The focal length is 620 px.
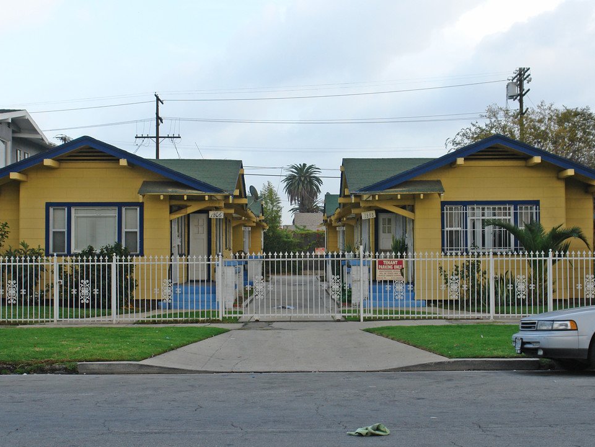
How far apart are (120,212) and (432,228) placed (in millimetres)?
8990

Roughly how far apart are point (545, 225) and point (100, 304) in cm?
1244

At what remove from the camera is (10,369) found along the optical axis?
379 inches

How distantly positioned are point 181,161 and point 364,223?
722 cm

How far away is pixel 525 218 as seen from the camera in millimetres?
17882

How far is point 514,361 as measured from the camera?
9.65 m

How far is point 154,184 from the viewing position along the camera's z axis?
695 inches

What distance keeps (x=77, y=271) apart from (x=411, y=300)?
9.08m

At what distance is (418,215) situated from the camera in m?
17.5

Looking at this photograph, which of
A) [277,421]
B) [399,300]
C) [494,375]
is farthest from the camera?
[399,300]

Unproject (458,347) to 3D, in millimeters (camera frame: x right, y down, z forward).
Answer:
(2728, 2097, 10429)

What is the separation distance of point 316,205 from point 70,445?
70.8m

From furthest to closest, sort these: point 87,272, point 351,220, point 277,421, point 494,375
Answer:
point 351,220
point 87,272
point 494,375
point 277,421

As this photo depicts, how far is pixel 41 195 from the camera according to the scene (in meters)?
17.9

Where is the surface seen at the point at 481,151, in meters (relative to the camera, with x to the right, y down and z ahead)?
(5.32, -2.08, 17.75)

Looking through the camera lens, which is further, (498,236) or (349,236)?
(349,236)

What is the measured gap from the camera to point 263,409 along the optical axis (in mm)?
6639

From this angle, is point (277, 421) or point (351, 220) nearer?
point (277, 421)

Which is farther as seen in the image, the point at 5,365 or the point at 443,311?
the point at 443,311

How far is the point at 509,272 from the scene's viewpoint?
55.7 feet

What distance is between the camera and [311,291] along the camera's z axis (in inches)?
963

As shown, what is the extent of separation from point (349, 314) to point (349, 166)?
8.10m

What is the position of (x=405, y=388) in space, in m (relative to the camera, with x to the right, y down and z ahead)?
(1.39, 2.11, 7.88)
